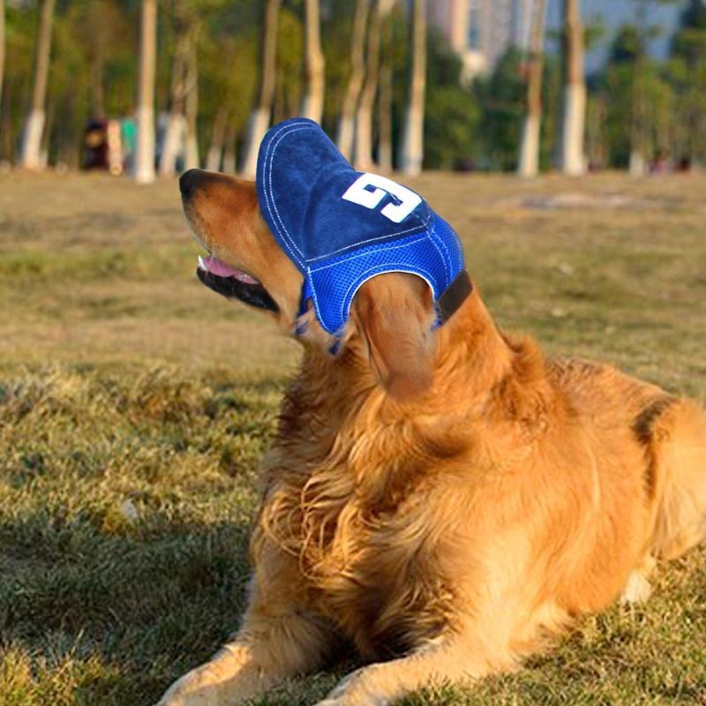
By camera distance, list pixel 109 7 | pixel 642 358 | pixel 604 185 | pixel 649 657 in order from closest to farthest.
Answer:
pixel 649 657, pixel 642 358, pixel 604 185, pixel 109 7

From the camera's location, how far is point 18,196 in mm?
24031

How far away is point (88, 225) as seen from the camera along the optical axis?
18.9m

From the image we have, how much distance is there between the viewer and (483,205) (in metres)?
20.9

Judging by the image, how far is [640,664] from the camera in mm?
4074

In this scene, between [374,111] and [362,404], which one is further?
[374,111]

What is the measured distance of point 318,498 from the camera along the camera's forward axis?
3830 mm

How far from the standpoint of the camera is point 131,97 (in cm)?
6725

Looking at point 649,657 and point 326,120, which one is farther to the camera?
point 326,120

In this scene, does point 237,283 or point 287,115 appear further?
point 287,115

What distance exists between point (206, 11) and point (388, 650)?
45.9m

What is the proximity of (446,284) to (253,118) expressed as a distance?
30.0 m

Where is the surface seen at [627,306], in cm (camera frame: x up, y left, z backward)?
(45, -268, -1291)

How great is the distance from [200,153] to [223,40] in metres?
13.3

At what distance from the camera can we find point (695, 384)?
8.34 meters

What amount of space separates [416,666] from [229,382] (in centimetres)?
454

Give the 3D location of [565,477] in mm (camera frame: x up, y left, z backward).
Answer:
(-389, -661, -4129)

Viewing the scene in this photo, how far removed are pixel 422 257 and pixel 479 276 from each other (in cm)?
1078

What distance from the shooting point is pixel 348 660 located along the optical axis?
4.18m

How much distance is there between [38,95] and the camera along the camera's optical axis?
38.0 meters

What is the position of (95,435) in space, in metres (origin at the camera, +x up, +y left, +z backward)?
(-0.42, 1.30, -6.70)

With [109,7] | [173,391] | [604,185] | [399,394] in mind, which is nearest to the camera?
[399,394]

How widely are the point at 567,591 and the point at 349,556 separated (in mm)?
898
